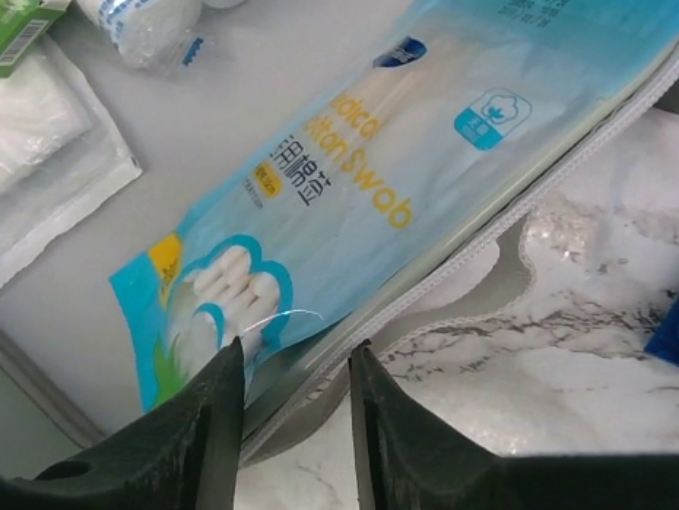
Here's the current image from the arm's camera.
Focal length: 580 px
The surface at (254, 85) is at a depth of 20.7cm.
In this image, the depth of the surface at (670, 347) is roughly 20.9cm.
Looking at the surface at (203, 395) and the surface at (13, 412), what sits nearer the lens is the surface at (203, 395).
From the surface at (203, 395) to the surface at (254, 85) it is 13.3cm.
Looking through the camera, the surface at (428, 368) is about 22.1cm away.
